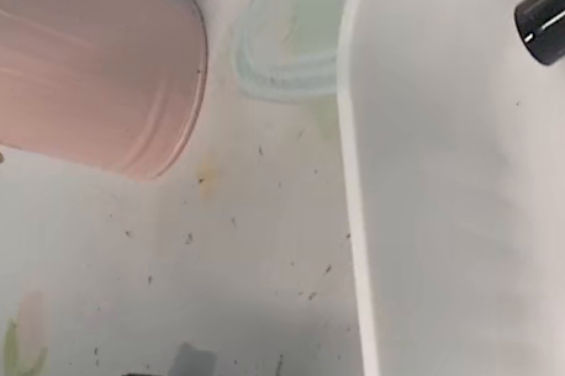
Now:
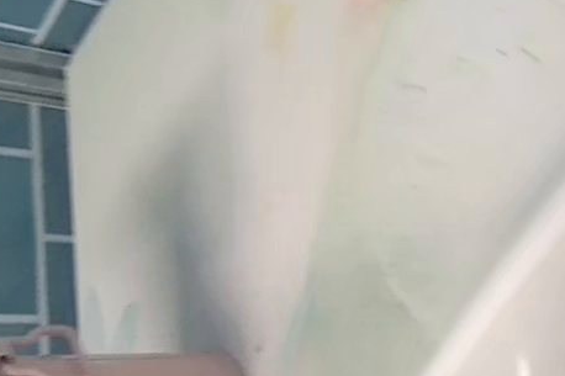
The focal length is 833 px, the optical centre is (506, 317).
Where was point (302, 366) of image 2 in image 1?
[272, 3]
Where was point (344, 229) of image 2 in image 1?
out of view
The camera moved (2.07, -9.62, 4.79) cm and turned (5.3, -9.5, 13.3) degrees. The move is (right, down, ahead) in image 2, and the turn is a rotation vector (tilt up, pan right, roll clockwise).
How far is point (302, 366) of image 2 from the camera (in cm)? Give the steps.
Match in image 1: (272, 3)
Lens distortion: small, but non-square pixels can throw off triangulation
Depth by eye ≈ 35.5 cm
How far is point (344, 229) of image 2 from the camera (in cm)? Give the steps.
Match in image 1: out of view, so can't triangulate
Depth by eye ≈ 33.0 cm
